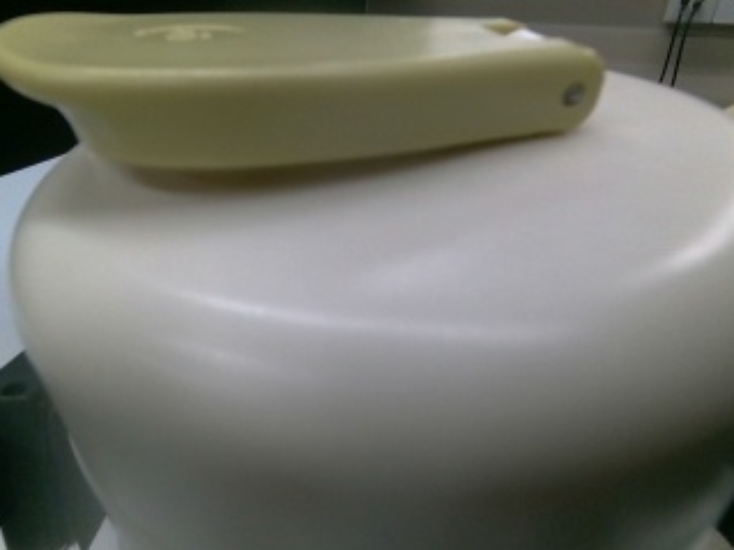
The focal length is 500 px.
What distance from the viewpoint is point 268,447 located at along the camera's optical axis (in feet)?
0.169

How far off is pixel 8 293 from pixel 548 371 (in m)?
0.260

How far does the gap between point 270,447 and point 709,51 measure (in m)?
1.334

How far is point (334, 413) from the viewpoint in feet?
0.168

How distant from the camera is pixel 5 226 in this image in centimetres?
28.5

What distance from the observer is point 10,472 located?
0.070m

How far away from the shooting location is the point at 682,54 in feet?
3.591

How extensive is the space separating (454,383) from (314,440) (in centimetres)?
1.6

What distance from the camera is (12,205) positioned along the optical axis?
0.307m

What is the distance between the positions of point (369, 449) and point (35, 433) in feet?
0.162

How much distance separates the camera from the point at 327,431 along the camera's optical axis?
5.1 cm

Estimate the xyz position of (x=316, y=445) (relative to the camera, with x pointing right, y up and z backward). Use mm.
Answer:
(-5, -17, -51)

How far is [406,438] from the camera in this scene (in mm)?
51

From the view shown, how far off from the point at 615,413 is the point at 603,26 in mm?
1297

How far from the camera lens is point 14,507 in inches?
2.88

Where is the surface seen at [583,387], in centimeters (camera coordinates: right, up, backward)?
(2.2, -1.2, -5.3)

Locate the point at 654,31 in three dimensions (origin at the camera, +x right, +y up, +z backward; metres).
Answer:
(0.601, 0.512, -1.090)

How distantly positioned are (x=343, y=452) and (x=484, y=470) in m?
0.014
